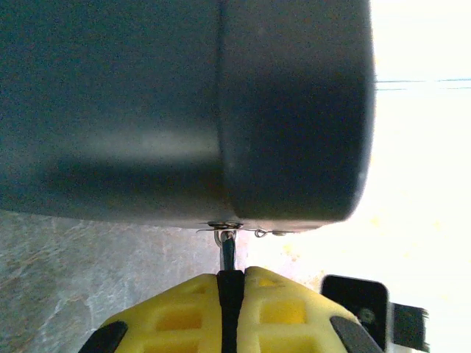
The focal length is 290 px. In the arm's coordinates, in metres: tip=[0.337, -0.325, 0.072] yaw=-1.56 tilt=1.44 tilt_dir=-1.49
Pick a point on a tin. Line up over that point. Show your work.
Tin: at (184, 109)
Where the gripper would land: (76, 269)
Gap right in the picture ≈ -0.025 m, after correcting for the viewing angle (in raw pixels, the point is right of the landing spot)
Gap up in the picture ≈ 0.059 m
Picture right, in the arm's axes = (cos(yaw), sin(yaw)) = (cos(-1.56), sin(-1.56)) = (0.011, -1.000)
Picture up, in the arm's axes = (-sin(yaw), cos(yaw)) = (1.000, 0.011)
Move = gap right × picture right + gap up × picture up = -0.025 × (0.011, -1.000) + 0.059 × (1.000, 0.011) = (0.059, 0.026) m
New position = tip + move = (0.337, -0.325) + (0.059, 0.026) = (0.396, -0.299) m
Distance to move = √(0.059² + 0.026²) = 0.064 m
Lined up to begin with (within 0.02 m)? 0.064 ≥ 0.02, so no
